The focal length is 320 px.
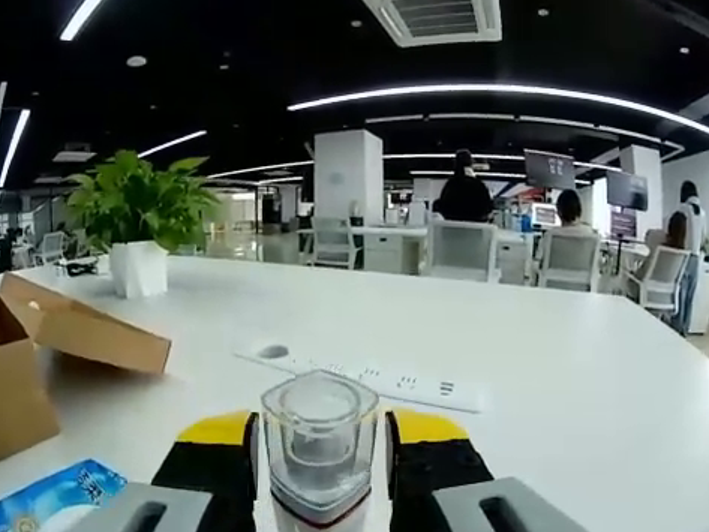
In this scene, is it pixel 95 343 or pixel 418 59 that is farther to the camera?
pixel 418 59

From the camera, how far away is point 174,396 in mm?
256

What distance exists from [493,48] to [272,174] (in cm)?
416.0

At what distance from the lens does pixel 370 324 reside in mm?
494

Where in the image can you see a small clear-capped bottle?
(320,483)

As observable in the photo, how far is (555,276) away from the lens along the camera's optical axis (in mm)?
1927

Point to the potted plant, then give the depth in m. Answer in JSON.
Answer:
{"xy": [140, 213], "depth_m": 0.542}

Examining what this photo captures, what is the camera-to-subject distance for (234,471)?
6.3cm

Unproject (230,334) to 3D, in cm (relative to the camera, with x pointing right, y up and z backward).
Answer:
(-18.0, -10.0, -42.7)

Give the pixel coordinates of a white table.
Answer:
(619,400)

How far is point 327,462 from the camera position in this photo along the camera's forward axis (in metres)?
0.07

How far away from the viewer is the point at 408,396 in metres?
0.29

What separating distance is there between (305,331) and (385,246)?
271.7 cm

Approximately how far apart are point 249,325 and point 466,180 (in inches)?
91.37

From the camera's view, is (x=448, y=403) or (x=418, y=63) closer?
(x=448, y=403)

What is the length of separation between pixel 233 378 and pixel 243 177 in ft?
18.11

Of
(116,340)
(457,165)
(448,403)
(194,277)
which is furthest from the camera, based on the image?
(457,165)

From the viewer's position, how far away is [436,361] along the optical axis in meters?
0.36

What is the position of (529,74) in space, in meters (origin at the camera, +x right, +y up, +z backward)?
(2.029, 2.140, -2.670)

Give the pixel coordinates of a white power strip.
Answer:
(364, 375)

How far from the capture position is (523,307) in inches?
23.03
